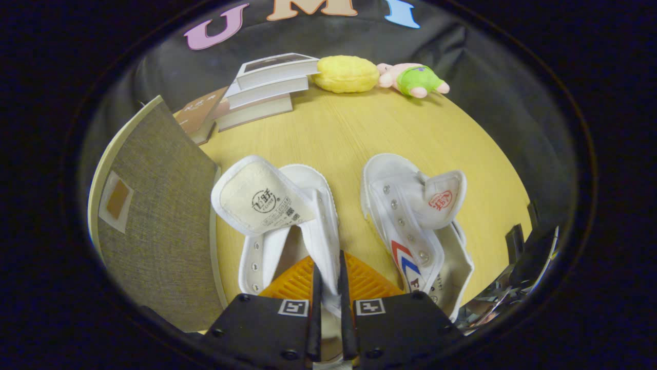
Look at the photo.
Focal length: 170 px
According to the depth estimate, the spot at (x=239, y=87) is 0.226 meters from the camera.
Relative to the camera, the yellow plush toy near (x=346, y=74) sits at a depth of 0.278 meters.
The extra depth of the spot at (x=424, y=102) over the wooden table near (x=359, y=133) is 0.072 meters.
